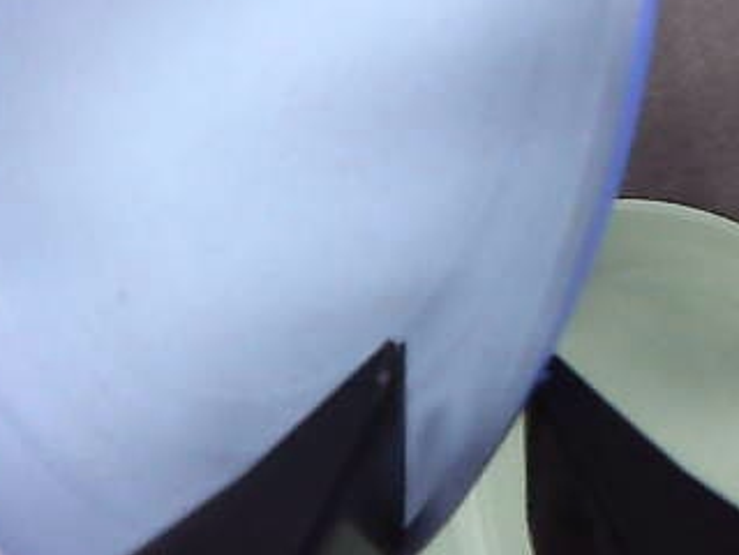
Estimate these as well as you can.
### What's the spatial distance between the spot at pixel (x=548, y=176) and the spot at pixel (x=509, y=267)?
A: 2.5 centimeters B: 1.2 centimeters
B: 1.2 centimeters

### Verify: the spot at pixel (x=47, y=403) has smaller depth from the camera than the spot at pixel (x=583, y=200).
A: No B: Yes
A: No

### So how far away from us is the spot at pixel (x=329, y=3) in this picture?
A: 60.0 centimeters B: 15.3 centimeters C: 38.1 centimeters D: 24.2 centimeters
B: 15.3 centimeters

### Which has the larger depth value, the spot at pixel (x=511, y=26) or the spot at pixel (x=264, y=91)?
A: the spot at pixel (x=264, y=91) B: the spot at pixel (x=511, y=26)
A: the spot at pixel (x=264, y=91)

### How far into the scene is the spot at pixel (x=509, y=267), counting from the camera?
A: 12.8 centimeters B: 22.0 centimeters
A: 12.8 centimeters

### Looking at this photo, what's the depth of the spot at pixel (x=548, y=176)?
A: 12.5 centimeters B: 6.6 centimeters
A: 12.5 centimeters

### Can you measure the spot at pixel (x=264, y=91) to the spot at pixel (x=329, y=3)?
1.8 centimeters

